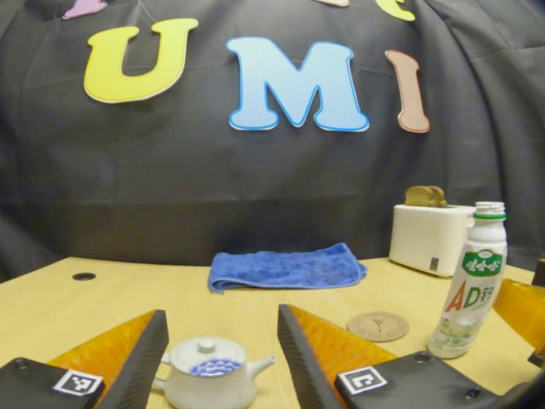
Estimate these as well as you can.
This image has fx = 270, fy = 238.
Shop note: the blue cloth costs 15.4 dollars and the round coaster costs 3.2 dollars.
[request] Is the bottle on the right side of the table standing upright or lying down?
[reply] Standing upright
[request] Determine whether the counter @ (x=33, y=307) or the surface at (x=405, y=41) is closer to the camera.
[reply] The counter @ (x=33, y=307).
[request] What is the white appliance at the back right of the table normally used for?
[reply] Toasting bread
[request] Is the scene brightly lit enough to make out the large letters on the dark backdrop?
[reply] Yes, the lighting is bright enough to read the letters clearly.
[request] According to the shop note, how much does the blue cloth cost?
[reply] The blue cloth costs 15.4 dollars.
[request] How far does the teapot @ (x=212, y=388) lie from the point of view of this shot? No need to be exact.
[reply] 15 cm.
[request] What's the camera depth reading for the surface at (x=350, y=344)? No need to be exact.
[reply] 10 cm.
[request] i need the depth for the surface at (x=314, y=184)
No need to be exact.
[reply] 66 cm.
